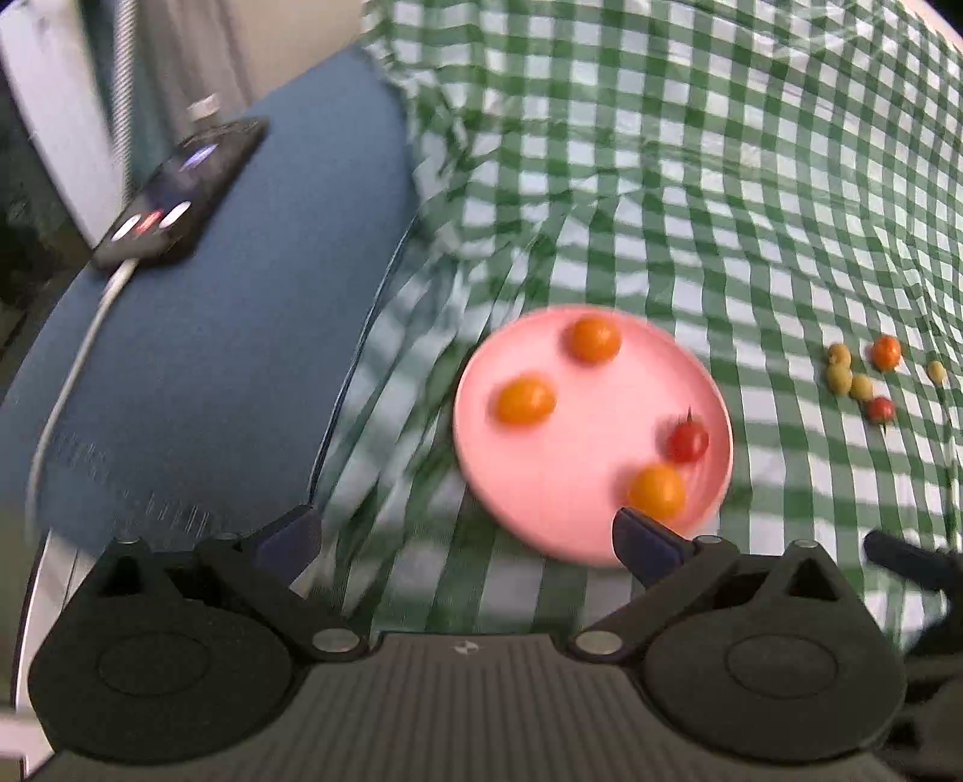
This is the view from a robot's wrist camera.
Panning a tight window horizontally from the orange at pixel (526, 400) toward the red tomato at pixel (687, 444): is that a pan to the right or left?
right
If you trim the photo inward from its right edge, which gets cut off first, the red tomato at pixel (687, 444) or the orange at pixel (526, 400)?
the red tomato
